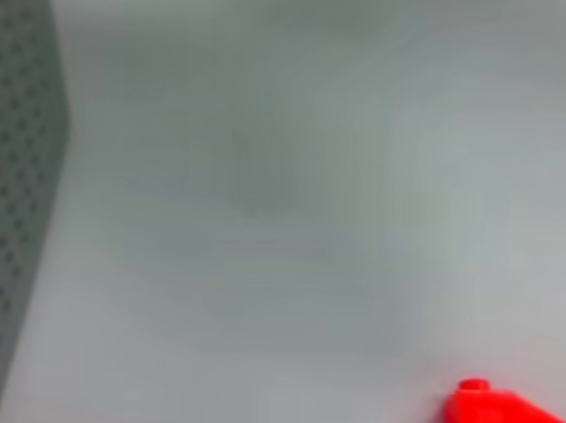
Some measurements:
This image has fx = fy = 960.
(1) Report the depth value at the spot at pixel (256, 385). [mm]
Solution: 298
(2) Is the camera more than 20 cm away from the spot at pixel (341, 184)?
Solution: yes
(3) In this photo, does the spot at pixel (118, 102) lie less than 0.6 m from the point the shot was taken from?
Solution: yes
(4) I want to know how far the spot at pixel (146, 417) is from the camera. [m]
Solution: 0.291
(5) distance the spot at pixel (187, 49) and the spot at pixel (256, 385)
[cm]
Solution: 12.5
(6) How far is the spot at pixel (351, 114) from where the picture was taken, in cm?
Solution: 34.0
